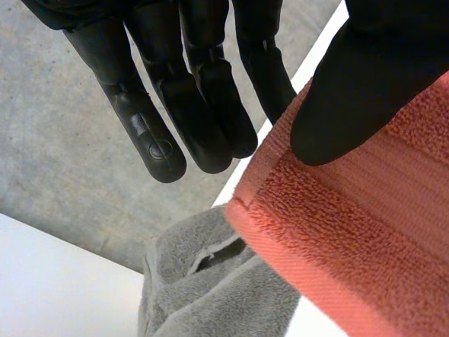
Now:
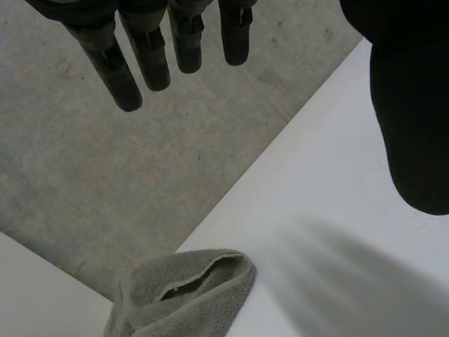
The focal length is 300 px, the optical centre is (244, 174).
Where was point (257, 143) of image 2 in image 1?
[284, 67]
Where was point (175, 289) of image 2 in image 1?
[211, 256]
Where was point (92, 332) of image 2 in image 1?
[129, 314]
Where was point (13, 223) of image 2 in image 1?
[20, 205]
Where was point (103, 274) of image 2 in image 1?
[132, 248]
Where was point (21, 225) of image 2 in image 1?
[30, 206]
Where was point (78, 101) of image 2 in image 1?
[56, 47]
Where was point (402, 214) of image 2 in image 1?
out of view
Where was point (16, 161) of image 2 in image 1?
[4, 134]
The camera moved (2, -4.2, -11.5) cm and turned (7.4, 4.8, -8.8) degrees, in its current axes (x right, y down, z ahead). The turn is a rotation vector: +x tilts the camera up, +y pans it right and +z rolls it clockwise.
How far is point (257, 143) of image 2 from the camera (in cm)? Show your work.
Match in image 1: (284, 67)
Lens distortion: small
Corrected for the turn = (284, 67) rotated by (-7.4, -4.8, 8.8) degrees = (270, 115)
Parallax in y = 115 - 143 = -28 px
Pixels from centre = 115 - 174 = -59 px
Depth = (focal length * move down - pixels from centre * move ahead) / parallax = (300 * (-4.2) - (-59) * (-11.5)) / (-28) = (-1260 - 678.5) / (-28) = -1938.5 / (-28) = 69.2 cm
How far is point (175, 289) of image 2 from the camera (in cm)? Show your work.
Match in image 1: (211, 256)
Lens distortion: small
Corrected for the turn = (211, 256) rotated by (-7.4, -4.8, 8.8) degrees = (167, 292)
Parallax in x = 167 - 175 = -8 px, too small to triangulate
Estimated depth: about 38.3 cm
